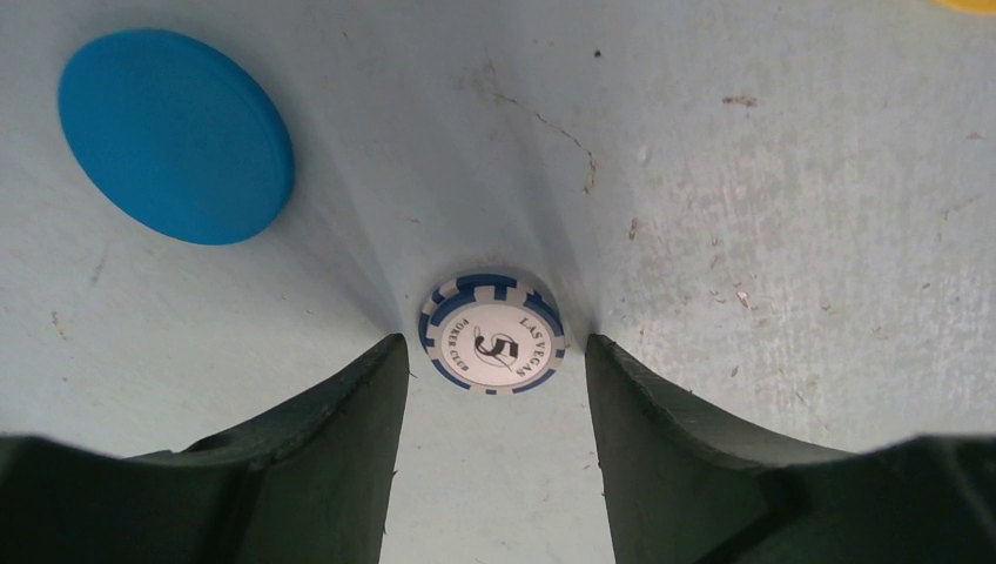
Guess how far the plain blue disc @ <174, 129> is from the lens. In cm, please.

Looks like 11.3 cm.

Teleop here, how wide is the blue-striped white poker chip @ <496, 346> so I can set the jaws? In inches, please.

Around 1.6 in across.

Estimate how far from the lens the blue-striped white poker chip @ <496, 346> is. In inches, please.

It's 5.6 in away.

